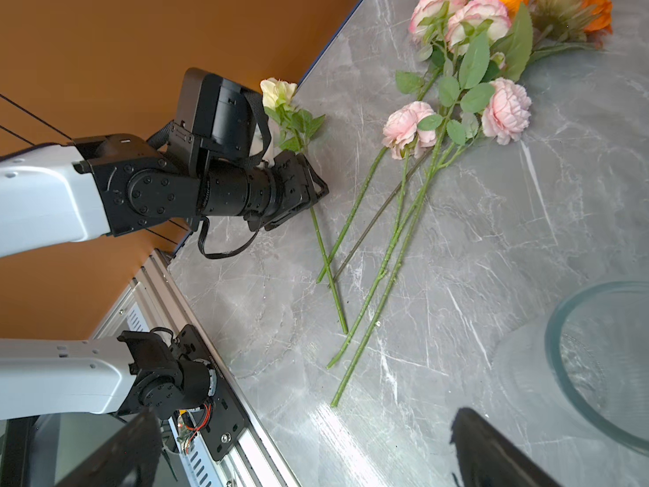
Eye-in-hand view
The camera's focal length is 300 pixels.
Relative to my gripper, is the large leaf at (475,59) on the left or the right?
right
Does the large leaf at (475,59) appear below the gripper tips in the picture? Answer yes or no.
no
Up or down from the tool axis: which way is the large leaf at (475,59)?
up
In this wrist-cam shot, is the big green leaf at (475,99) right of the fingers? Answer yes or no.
yes
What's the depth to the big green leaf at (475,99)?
35.0cm
